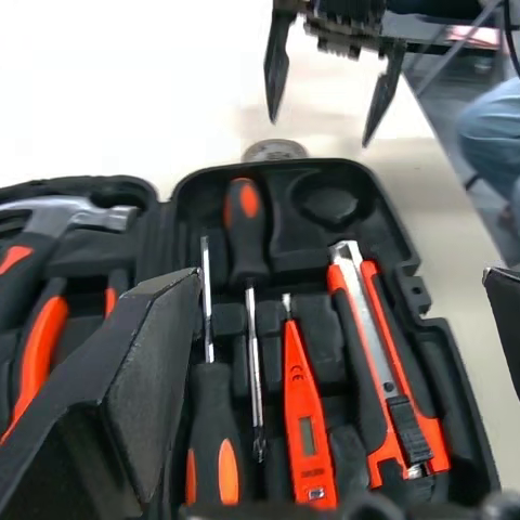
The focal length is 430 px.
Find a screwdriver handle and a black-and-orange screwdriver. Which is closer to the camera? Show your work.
Screwdriver handle: at (243, 208), depth ≈ 27.0 cm
Black-and-orange screwdriver: at (306, 428), depth ≈ 18.8 cm
Compare the depths: 18.8 < 27.0
Closer to the camera: black-and-orange screwdriver
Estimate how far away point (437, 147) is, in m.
0.360
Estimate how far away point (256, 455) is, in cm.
18.4
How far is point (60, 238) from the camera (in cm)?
25.6
